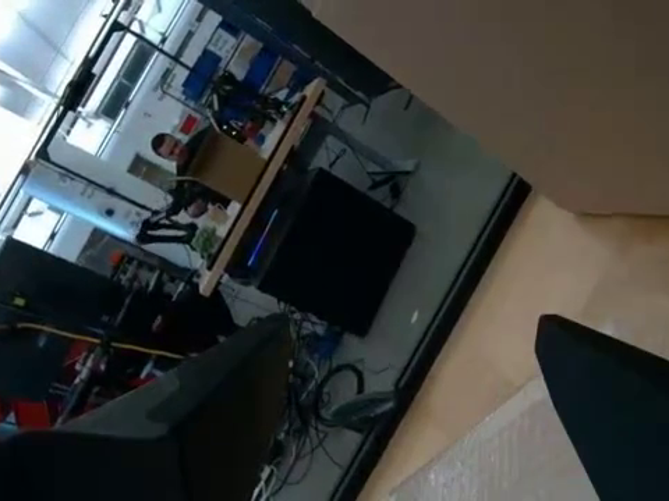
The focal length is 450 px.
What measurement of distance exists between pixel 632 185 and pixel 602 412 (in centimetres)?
26.0

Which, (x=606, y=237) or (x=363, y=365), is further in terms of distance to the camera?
(x=363, y=365)

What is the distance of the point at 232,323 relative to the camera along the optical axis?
288.1cm

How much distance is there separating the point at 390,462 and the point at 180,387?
42.1 cm

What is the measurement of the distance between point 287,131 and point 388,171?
721mm

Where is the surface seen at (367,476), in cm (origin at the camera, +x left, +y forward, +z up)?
(-3.4, 45.7, -23.2)

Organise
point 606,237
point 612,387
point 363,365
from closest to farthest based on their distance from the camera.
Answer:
point 612,387 < point 606,237 < point 363,365

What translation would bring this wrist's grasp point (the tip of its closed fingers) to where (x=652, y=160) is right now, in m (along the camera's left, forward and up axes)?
(-0.162, 0.133, 0.071)

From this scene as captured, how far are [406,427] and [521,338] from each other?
153 mm

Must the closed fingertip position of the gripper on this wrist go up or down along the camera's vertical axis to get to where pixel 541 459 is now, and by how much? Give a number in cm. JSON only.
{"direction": "down", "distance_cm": 12.5}

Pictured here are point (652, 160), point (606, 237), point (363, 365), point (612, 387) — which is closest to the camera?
point (612, 387)

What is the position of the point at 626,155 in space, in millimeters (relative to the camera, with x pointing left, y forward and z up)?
(-170, 250, 56)

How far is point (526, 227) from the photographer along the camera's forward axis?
0.42 m

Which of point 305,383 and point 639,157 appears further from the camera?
point 305,383

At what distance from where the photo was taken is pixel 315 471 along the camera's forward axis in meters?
1.94

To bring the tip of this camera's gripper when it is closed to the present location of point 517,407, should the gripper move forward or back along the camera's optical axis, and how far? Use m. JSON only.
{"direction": "forward", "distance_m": 0.226}

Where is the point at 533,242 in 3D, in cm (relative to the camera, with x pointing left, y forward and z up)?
(-18.3, 40.1, 0.7)

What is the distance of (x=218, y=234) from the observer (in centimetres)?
234.3

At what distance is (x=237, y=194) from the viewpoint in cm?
222.3

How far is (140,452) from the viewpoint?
52 mm

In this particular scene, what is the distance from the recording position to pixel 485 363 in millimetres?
384

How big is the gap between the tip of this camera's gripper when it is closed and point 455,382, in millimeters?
330

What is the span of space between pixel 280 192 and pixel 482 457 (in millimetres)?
2015

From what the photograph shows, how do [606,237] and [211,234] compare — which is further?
[211,234]

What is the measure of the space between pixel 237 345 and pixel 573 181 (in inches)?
12.36

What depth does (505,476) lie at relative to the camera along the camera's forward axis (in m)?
0.32

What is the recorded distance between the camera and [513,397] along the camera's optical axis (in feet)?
1.12
